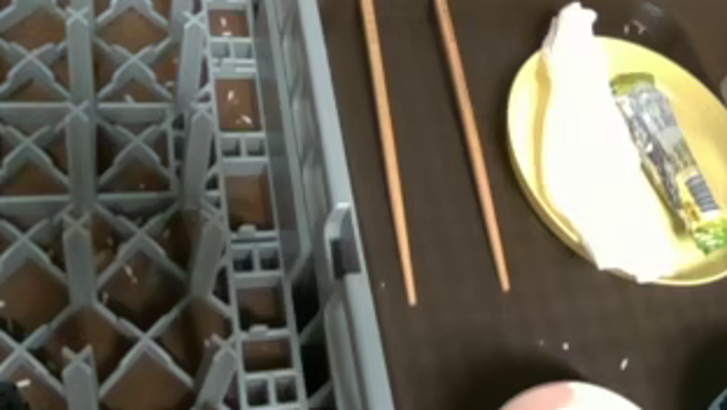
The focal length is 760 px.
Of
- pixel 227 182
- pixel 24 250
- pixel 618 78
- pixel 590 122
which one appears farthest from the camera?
pixel 618 78

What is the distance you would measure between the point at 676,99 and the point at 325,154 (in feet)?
1.026

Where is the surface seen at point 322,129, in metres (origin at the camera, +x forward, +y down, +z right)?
(0.336, -0.034, -0.018)

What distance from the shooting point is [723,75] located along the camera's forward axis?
576 millimetres

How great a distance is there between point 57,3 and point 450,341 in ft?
0.971

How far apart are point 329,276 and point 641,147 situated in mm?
267

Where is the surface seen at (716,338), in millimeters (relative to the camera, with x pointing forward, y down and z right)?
(458, 80, 213)

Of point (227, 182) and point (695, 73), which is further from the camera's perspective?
point (695, 73)

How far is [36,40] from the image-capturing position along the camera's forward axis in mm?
422

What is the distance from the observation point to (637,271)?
1.507 feet

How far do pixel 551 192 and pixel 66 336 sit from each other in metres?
0.279

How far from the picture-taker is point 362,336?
29.8 cm

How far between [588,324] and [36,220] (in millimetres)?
305

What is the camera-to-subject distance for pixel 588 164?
1.498ft

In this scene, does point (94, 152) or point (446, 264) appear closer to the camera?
point (94, 152)

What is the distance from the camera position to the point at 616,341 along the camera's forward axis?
439 millimetres

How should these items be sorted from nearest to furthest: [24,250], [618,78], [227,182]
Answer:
[24,250]
[227,182]
[618,78]

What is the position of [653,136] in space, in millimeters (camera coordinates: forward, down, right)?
(493, -45, 191)

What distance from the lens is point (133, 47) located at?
435mm

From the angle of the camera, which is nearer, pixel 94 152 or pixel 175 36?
pixel 94 152

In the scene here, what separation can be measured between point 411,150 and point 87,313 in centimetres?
20.6

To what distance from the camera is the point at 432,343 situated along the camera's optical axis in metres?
0.408

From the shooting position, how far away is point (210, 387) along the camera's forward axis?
1.065 ft
